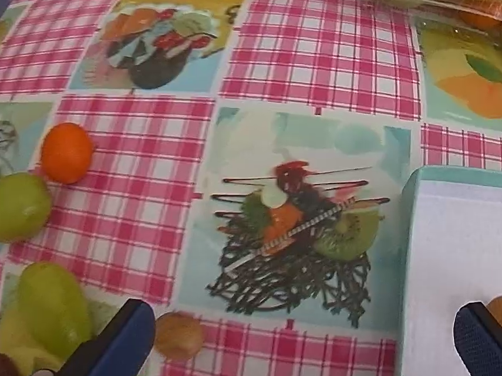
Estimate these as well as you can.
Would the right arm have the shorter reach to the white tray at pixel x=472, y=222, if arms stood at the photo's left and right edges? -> yes
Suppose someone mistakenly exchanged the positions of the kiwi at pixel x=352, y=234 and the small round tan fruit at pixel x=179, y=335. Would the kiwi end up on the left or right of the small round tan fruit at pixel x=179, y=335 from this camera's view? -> left
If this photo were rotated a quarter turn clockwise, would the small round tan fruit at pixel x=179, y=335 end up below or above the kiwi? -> above
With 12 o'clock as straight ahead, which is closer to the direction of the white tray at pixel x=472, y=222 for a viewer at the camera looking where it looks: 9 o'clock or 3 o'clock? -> 3 o'clock
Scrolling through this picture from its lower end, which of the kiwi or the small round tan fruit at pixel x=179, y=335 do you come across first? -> the small round tan fruit
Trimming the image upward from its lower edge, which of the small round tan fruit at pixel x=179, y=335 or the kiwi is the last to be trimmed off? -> the kiwi
